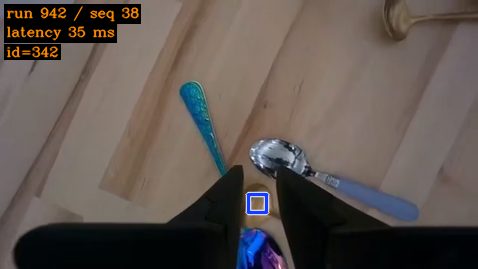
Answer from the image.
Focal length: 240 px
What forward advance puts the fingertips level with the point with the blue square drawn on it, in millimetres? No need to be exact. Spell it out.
Seventy-nine millimetres

